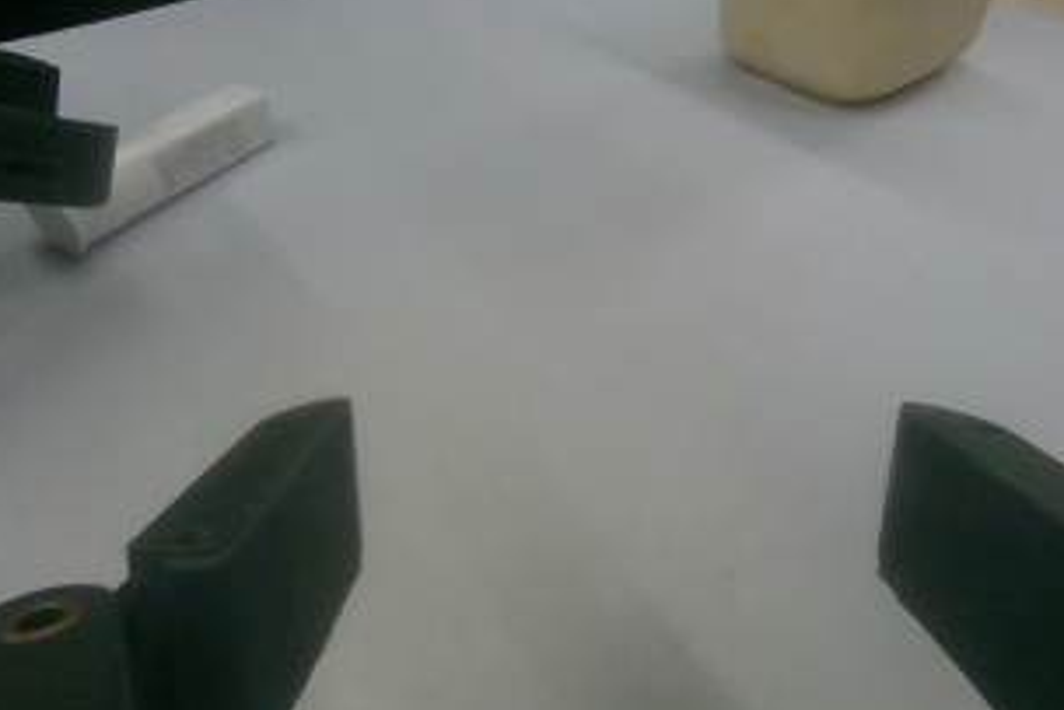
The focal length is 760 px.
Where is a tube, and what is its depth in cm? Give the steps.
Location: (169, 155)
Edges: (42, 232), (269, 100)
Size in pixels = sqrt((269 - 42)^2 + (232 - 100)^2) = 263 px
True size ≈ 9.3 cm
Distance from the camera = focal length * true size / size in pixels = 760 * 9.3 / 263 = 26.9 cm
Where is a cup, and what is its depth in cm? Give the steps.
Location: (852, 26)
Edges: (722, 38), (974, 38)
Size in pixels = 974 - 722 = 252 px
True size ≈ 9.5 cm
Distance from the camera = focal length * true size / size in pixels = 760 * 9.5 / 252 = 28.7 cm
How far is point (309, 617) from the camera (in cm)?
8.1
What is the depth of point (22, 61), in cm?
23.6
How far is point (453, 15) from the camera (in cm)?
38.0
